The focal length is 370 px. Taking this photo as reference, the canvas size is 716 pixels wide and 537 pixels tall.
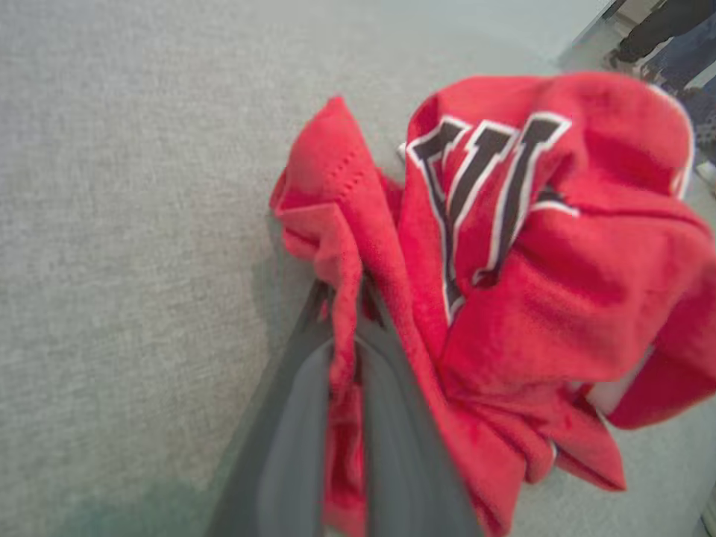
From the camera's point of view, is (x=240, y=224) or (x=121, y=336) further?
(x=240, y=224)

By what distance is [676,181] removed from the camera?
0.106m

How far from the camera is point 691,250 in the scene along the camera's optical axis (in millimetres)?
92

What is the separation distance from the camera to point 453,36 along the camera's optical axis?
1.194 ft

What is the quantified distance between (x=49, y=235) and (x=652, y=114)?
7.19 inches

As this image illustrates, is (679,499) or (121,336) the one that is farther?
(679,499)

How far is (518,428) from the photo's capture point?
0.379 feet

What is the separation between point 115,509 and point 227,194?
0.105 meters

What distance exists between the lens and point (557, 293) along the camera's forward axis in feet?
0.309

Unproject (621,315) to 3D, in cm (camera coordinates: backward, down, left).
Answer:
(-8.9, 1.1, -6.2)

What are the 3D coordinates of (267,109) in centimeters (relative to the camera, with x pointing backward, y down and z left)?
(-17.3, -7.8, 4.4)

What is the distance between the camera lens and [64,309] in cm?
9.8

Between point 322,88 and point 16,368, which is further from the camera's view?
point 322,88

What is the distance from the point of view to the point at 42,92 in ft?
0.407

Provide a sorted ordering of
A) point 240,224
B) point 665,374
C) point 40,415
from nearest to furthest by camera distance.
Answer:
1. point 40,415
2. point 665,374
3. point 240,224

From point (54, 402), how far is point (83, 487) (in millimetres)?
23

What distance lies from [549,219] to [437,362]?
51 millimetres

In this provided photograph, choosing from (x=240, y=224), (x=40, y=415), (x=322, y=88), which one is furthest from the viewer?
(x=322, y=88)

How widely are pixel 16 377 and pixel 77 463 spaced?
0.028m

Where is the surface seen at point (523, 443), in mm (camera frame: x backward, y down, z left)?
(-116, 54, -51)

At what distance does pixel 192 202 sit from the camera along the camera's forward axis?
13.1cm

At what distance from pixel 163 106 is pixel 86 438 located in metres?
0.128

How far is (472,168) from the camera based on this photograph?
0.107 metres
